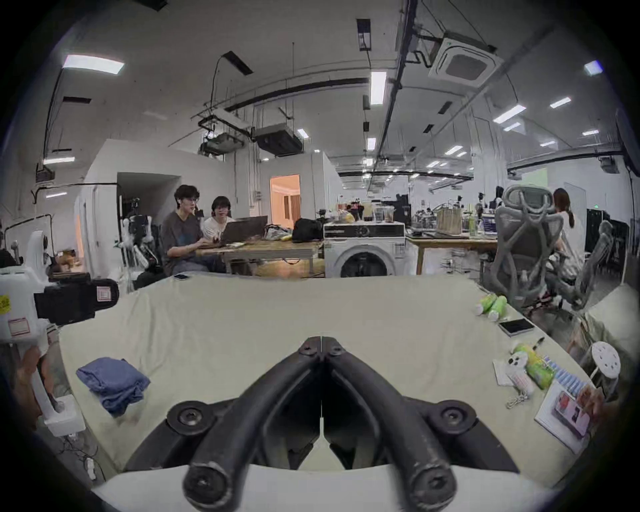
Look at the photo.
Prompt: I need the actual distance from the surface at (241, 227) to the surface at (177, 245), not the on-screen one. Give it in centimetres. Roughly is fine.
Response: My estimate is 67 cm.

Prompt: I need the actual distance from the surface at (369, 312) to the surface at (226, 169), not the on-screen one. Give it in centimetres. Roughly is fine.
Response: My estimate is 677 cm.

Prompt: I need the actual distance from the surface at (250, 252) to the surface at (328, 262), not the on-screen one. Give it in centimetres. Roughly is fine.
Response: My estimate is 57 cm.

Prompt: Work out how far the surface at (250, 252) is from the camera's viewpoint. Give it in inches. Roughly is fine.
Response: Its depth is about 51 in.

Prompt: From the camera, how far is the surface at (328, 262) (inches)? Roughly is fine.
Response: It's 55 in away.

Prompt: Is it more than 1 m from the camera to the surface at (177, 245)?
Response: yes

